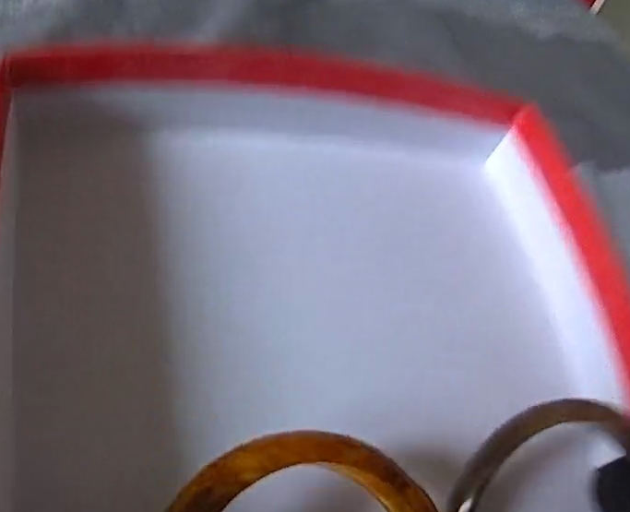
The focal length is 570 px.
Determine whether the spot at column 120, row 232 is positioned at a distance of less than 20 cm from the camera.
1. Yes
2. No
1
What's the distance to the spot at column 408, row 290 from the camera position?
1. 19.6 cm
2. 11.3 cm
1
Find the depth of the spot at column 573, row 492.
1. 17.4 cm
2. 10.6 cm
1
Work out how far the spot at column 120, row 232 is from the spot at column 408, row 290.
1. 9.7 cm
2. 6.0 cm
1
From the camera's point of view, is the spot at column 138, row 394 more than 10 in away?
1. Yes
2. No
2
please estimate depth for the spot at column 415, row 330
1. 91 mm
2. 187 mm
2
